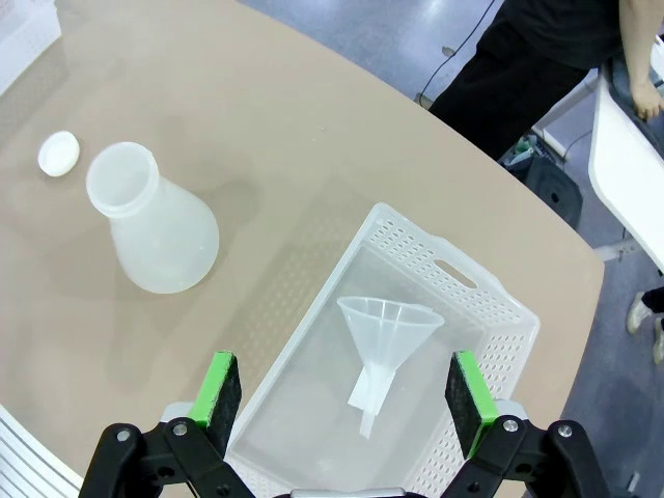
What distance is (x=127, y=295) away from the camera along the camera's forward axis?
335mm

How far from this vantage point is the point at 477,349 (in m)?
0.404

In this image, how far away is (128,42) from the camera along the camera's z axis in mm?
392

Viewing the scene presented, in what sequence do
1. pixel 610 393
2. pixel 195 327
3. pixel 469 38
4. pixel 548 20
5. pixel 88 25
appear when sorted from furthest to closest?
pixel 469 38 → pixel 610 393 → pixel 548 20 → pixel 88 25 → pixel 195 327

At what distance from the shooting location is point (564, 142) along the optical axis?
1738 mm

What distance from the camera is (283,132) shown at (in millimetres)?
409

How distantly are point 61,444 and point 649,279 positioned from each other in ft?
8.421

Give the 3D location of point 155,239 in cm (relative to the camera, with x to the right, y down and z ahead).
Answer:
(-12.9, -1.0, 24.8)

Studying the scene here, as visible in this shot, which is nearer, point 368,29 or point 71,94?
point 71,94

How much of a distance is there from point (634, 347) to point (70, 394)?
90.01 inches

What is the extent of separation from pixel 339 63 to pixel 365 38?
1.399 meters

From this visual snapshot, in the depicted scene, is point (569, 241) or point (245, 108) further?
point (569, 241)

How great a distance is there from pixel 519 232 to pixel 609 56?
543 mm

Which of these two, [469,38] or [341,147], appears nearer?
[341,147]

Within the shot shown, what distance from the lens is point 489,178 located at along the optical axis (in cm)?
46.0

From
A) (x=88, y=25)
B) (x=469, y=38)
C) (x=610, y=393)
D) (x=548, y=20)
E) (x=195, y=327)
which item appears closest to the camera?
(x=195, y=327)

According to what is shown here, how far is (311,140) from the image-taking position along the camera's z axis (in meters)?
0.415

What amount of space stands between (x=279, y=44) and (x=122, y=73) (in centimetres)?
20.7

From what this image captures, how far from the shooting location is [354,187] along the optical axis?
41.3cm

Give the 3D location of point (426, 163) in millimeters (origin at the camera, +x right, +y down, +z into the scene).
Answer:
(112, -110, 443)

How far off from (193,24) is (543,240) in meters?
0.559

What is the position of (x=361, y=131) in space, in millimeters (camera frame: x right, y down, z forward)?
(31, -146, 432)

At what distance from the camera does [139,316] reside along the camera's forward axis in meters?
0.334
